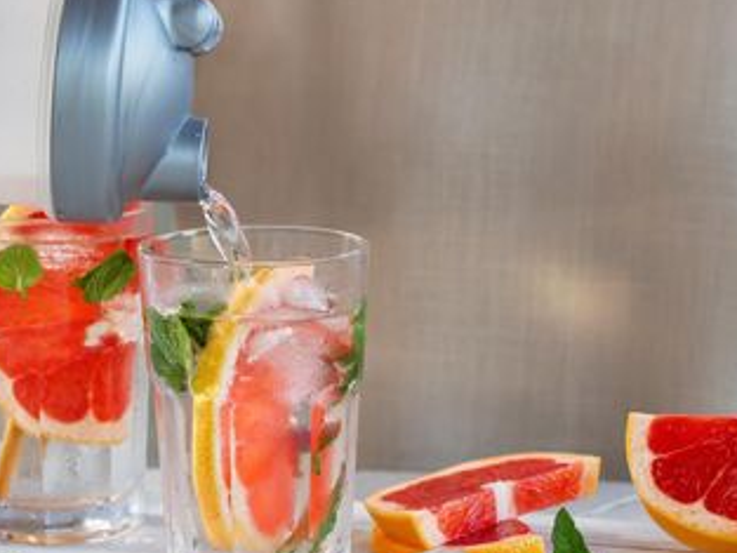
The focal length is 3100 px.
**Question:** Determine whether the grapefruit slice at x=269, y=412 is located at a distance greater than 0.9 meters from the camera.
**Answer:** yes

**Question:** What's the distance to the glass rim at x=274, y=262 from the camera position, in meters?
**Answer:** 1.153 meters.

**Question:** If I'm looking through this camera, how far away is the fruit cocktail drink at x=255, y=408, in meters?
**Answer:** 1.127 meters.

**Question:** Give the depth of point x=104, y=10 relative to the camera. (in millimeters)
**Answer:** 1102 millimeters.

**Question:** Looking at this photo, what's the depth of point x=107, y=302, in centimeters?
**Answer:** Estimated at 123.0 centimeters.

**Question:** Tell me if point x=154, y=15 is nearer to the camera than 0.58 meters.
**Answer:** no

